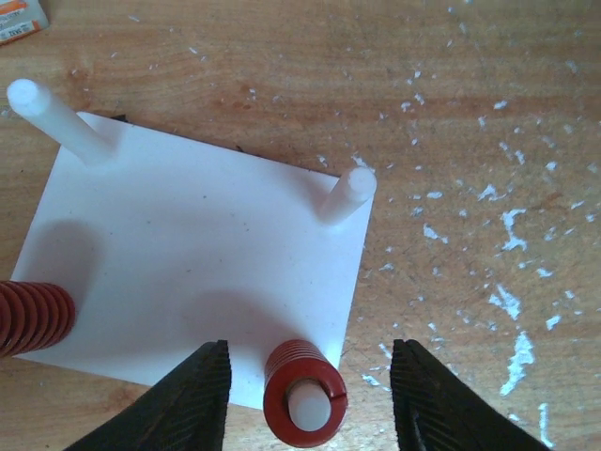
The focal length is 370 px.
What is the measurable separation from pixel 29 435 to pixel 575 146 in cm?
34.2

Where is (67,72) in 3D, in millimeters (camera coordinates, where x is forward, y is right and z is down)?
(200, -133, -87)

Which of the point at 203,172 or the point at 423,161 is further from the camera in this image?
the point at 423,161

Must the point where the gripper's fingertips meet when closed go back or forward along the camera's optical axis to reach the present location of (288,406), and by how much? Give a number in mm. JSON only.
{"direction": "forward", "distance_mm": 26}

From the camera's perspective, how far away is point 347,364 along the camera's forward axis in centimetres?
19.3

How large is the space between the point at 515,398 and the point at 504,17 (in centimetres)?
23.8

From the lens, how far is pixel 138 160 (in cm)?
18.3

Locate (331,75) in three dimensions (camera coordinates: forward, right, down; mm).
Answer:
(219, 15, -92)

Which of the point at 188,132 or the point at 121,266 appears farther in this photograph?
the point at 188,132

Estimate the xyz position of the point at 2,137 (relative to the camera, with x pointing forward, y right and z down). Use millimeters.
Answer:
(191, -161, -49)

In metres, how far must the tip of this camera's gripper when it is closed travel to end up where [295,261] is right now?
0.09

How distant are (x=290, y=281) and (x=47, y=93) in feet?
0.41

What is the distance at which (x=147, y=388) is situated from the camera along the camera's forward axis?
181 mm

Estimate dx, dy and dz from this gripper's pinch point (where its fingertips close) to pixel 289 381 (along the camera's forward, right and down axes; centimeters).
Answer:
(3.0, -0.7, 1.9)

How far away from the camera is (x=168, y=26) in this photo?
212 mm

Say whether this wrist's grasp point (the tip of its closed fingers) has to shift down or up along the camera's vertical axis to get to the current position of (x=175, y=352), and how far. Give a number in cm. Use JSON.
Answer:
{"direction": "down", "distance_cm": 2.4}

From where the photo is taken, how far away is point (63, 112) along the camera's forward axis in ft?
0.46

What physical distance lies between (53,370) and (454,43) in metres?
0.29

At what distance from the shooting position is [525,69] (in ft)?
0.77

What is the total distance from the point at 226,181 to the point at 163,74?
0.08 m

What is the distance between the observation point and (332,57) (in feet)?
0.72

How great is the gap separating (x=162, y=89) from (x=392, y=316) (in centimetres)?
17.9

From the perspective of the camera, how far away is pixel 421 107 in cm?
22.2

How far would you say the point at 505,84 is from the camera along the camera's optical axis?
0.760 ft

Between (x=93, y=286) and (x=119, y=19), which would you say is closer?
(x=93, y=286)
